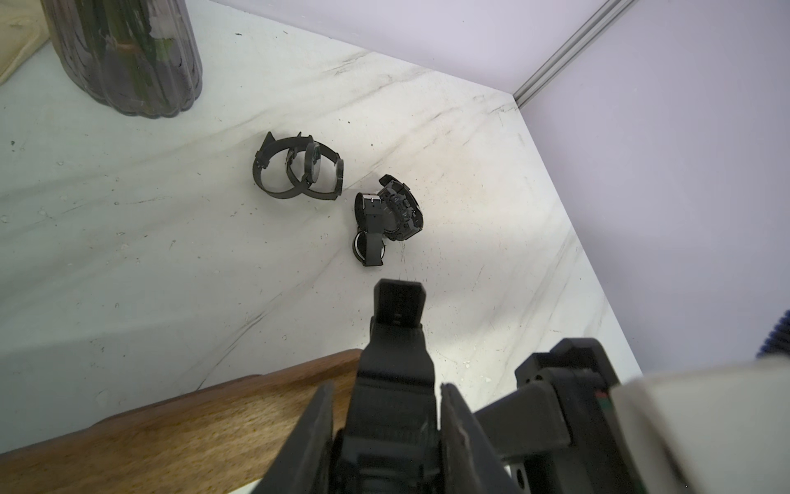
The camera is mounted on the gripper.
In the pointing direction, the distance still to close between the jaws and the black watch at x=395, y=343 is 0.7 in.
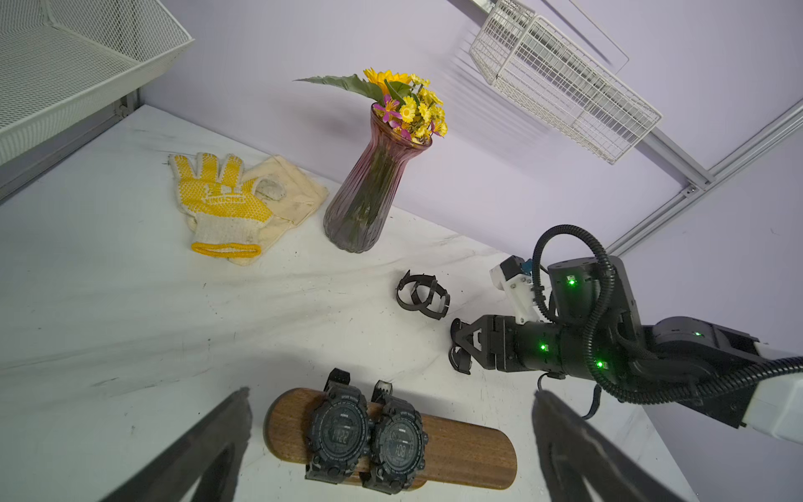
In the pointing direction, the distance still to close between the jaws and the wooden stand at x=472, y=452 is 4.0 in.
